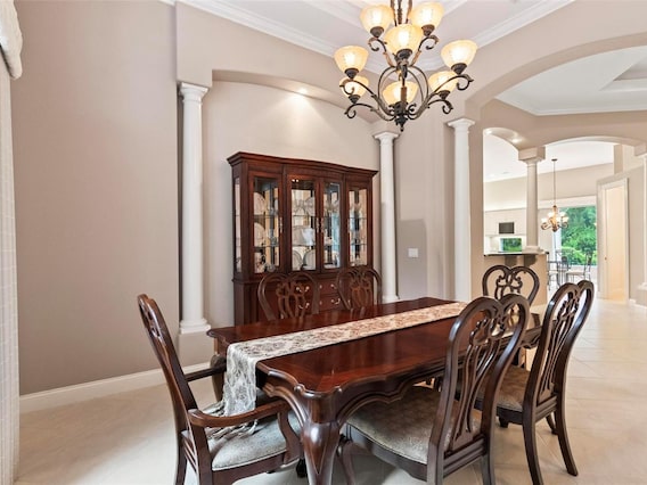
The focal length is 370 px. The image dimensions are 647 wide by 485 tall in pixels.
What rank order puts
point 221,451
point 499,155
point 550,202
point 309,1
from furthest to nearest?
point 550,202
point 499,155
point 309,1
point 221,451

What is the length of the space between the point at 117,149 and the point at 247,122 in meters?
1.27

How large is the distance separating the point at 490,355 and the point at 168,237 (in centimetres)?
282

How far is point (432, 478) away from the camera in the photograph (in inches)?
53.2

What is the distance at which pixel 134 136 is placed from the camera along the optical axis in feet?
10.5

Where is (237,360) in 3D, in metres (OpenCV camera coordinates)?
(-0.38, 0.52, 1.68)

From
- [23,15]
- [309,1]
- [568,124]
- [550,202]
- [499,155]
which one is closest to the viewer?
[23,15]

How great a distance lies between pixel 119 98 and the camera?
10.3ft

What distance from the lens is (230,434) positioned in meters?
1.56

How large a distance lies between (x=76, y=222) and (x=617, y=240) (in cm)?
925

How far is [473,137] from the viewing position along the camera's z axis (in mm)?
5036

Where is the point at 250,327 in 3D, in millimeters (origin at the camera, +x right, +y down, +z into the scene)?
(-428, 498, 2212)

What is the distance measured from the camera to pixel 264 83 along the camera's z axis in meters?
3.93

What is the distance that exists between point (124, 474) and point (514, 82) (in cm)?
465

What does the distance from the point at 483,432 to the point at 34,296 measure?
3.09m

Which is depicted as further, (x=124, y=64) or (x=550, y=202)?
(x=550, y=202)

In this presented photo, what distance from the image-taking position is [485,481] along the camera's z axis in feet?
5.10

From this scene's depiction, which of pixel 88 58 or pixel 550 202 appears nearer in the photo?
pixel 88 58

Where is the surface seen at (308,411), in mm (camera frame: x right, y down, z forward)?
(-53, 604, 1338)

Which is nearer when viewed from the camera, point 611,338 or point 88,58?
point 88,58

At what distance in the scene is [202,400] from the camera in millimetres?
2863

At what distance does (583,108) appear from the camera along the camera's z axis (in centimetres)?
577

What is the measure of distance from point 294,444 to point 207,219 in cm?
261
